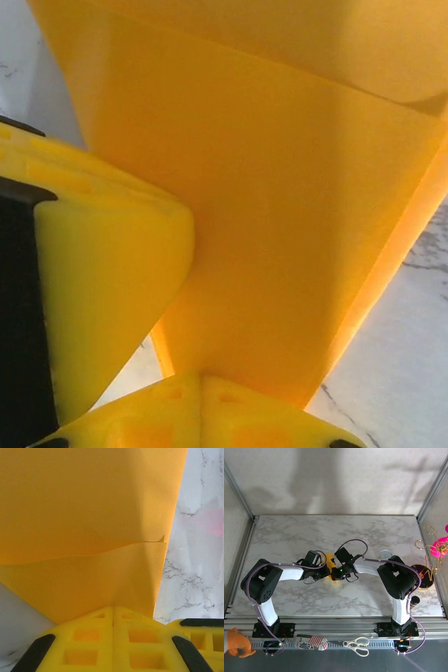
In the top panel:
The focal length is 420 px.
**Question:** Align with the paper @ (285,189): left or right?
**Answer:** Right.

